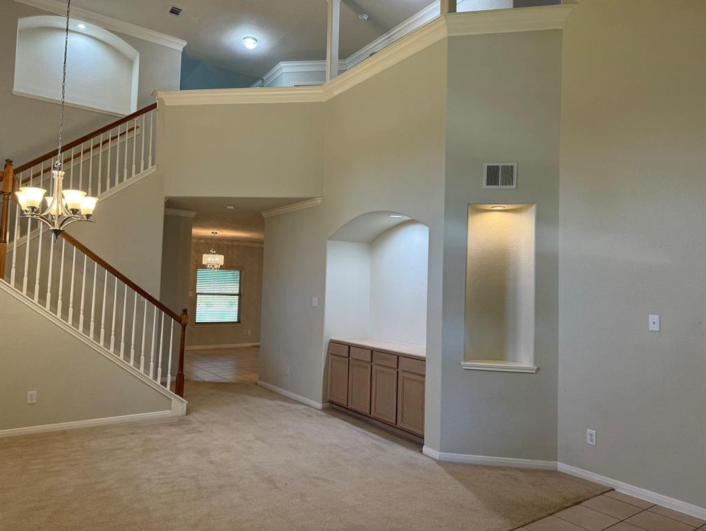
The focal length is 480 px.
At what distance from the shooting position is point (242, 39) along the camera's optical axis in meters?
7.62

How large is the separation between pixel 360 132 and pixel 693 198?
3.18 meters

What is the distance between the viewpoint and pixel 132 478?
3486mm

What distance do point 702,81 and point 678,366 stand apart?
6.33ft

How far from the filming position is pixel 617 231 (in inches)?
144

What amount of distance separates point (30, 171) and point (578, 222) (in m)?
5.67

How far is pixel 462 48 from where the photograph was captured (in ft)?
13.9

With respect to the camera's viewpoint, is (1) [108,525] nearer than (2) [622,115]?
Yes

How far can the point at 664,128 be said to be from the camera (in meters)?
3.43

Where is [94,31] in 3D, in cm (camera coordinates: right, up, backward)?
(-371, 336, -693)

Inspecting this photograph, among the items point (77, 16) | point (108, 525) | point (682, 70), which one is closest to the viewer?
point (108, 525)

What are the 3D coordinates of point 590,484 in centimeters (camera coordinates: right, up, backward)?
(179, -165, -364)

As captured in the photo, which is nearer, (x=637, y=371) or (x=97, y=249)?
(x=637, y=371)

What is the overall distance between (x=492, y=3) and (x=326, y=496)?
583cm

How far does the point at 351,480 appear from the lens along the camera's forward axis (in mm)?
3578

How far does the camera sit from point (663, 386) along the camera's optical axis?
11.0 feet

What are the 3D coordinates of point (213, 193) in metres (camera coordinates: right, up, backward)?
(-1.73, 0.88, -5.97)

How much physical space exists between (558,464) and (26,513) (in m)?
3.77

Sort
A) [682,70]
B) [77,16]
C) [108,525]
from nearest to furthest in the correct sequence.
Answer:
[108,525]
[682,70]
[77,16]

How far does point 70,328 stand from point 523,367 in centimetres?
415

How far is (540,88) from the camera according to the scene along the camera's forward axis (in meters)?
4.09

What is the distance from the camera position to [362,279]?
609 cm

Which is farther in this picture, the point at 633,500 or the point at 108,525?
the point at 633,500
